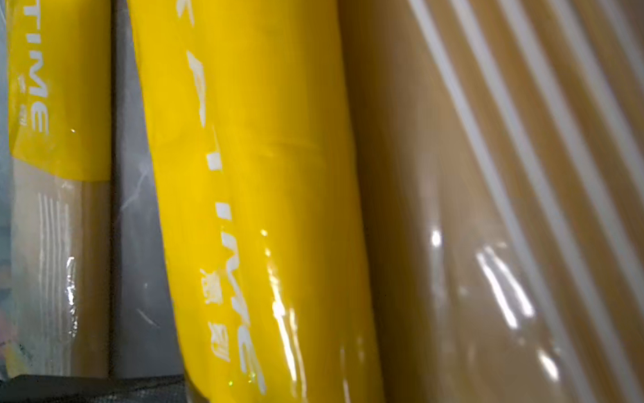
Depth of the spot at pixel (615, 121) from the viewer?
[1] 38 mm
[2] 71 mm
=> [2]
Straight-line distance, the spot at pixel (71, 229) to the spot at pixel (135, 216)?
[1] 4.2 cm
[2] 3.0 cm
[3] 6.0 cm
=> [2]
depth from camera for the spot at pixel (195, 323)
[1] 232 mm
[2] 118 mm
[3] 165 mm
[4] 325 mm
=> [2]
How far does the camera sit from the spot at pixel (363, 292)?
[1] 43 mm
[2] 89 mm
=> [2]
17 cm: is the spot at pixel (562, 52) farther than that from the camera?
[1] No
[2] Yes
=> [1]
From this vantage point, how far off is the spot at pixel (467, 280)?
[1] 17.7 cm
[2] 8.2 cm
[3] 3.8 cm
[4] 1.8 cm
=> [2]
